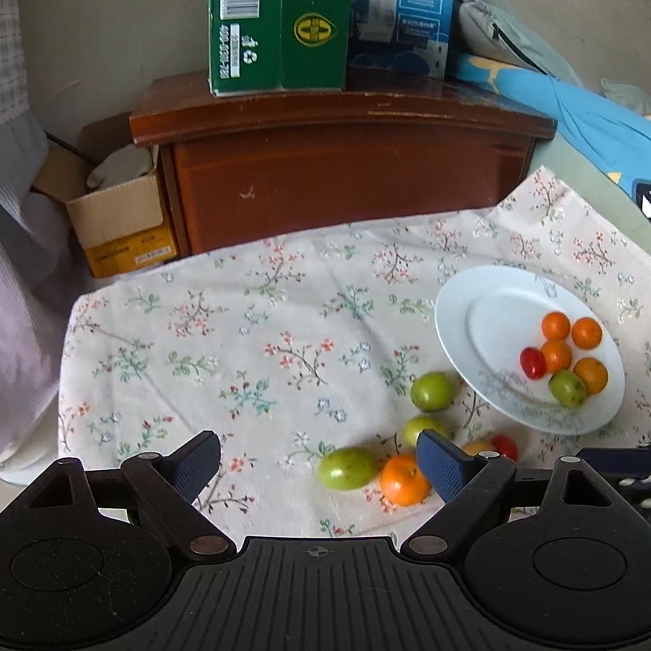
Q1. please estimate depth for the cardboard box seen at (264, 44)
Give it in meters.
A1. 0.225 meters

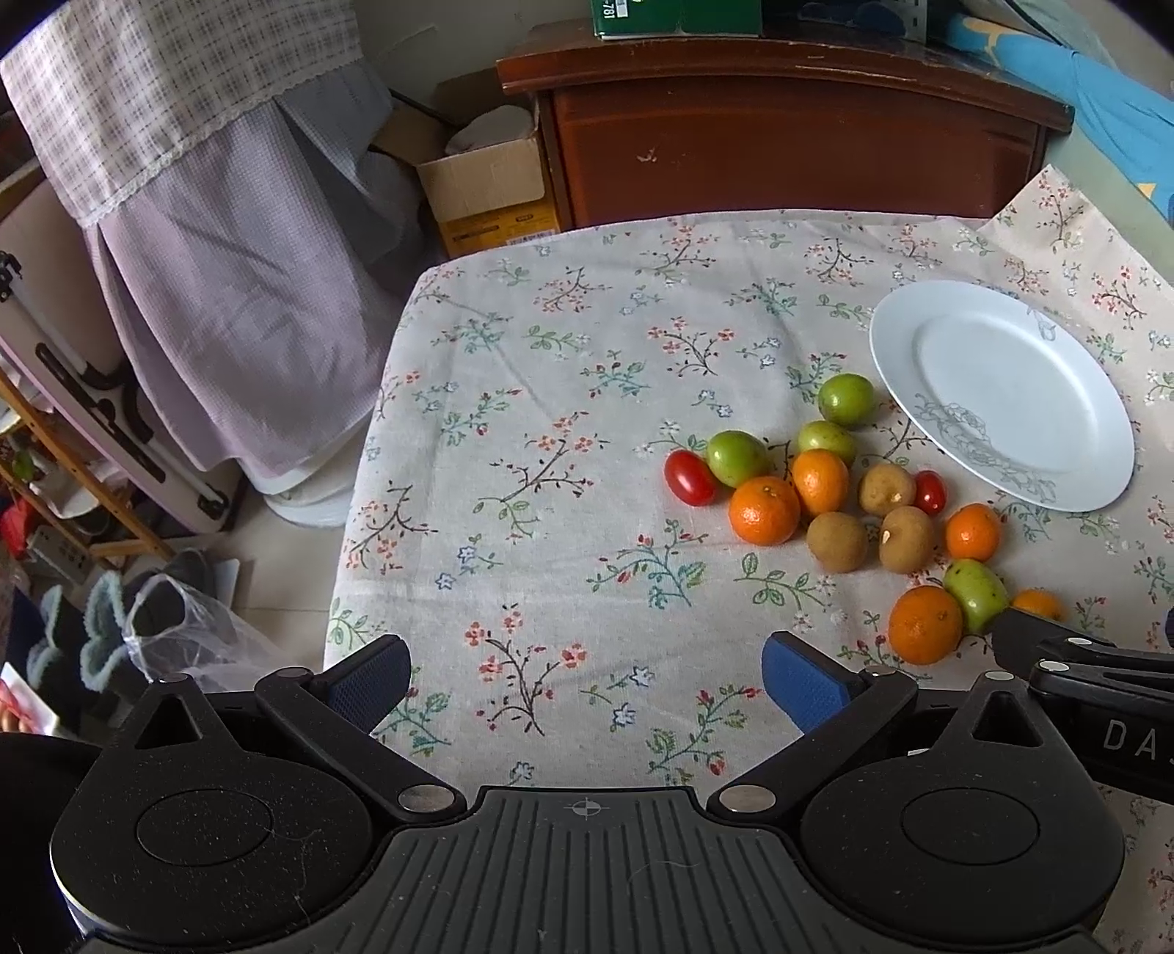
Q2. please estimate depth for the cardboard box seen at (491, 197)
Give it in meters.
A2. 0.491 meters

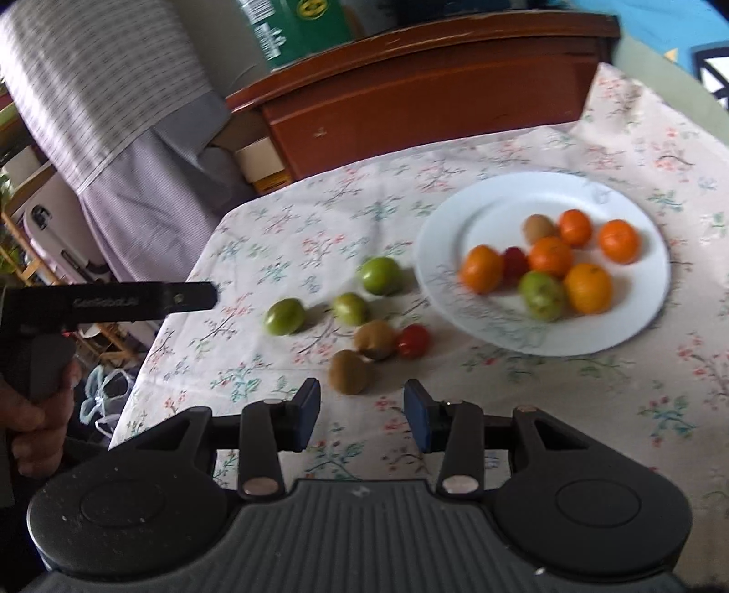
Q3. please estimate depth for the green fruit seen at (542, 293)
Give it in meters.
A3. 0.182 meters

